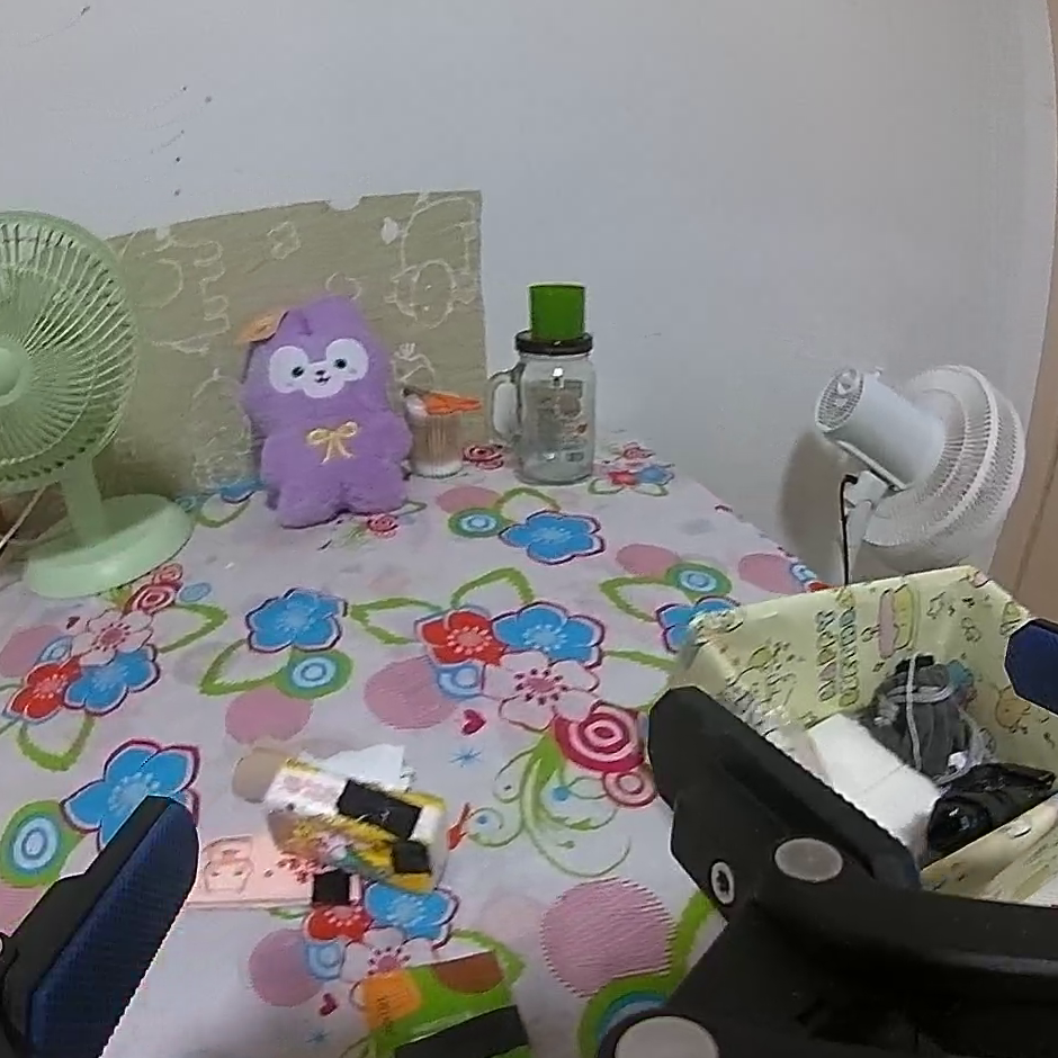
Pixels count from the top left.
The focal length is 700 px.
Input: Taking the green desk fan at (7, 334) as reference, does the purple plush toy at (319, 379) lie to the right or left of it in the picture?
Output: right
Input: From the camera's view, to reach the purple plush toy at (319, 379), which way must the box at (800, 660) travel horizontally?
Output: left
Input: Judging by depth from the camera, is the purple plush toy at (319, 379) farther or closer than the box at (800, 660)?
Output: farther
Input: In the image, is the green desk fan at (7, 334) up or down from the box at (800, 660)?
Output: up
Input: Moving the purple plush toy at (319, 379) so it sits at the green desk fan at (7, 334): farther from the camera, or closer to the camera?
Output: closer
Input: In terms of width, is the purple plush toy at (319, 379) smaller than 0.06 m?
Output: nope
